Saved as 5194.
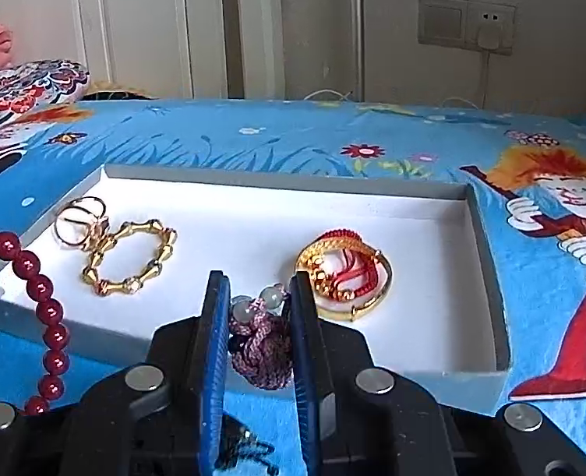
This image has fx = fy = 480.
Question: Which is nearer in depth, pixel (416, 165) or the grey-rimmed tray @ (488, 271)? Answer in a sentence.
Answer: Measured from the camera, the closer of pixel (416, 165) and the grey-rimmed tray @ (488, 271) is the grey-rimmed tray @ (488, 271).

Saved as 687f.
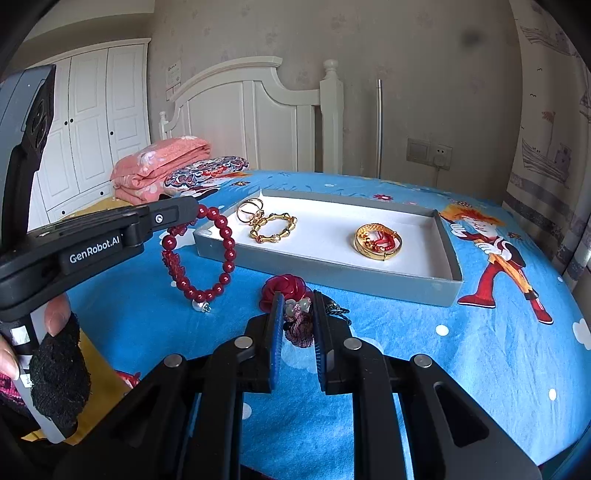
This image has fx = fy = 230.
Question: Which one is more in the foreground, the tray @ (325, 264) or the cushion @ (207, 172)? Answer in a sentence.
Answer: Of the cushion @ (207, 172) and the tray @ (325, 264), the one nearer the lens is the tray.

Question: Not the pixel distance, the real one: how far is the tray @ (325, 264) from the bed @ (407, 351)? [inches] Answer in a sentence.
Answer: The straight-line distance between the tray @ (325, 264) and the bed @ (407, 351) is 4.0 inches.

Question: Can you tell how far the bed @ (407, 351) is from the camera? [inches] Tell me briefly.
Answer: The camera depth at the bed @ (407, 351) is 5.7 inches.

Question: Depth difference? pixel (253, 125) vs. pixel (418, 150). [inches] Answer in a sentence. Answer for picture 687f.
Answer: Measured from the camera, pixel (253, 125) sits behind pixel (418, 150) by 11.9 inches.

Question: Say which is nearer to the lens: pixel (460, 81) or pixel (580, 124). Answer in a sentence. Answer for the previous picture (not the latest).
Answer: Pixel (460, 81) and pixel (580, 124) differ in depth, and the closer of them is pixel (580, 124).

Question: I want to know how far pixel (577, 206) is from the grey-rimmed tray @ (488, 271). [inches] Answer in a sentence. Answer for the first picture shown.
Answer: In the real scene, pixel (577, 206) and the grey-rimmed tray @ (488, 271) are separated by 6.6 inches, point to point.

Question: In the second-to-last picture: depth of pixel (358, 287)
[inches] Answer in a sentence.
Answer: Seen from the camera, pixel (358, 287) lies at a depth of 11.1 inches.

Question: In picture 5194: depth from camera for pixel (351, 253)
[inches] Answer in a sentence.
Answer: From the look of it, pixel (351, 253) is 12.2 inches from the camera.

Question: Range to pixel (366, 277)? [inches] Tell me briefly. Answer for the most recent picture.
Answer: The photo places pixel (366, 277) at a depth of 7.5 inches.

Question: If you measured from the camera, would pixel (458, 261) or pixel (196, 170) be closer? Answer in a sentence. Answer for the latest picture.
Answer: Of pixel (458, 261) and pixel (196, 170), the shallower in depth is pixel (458, 261).

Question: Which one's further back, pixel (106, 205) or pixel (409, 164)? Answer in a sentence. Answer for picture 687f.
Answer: In terms of distance to the camera, between pixel (106, 205) and pixel (409, 164) the larger belongs to pixel (106, 205).

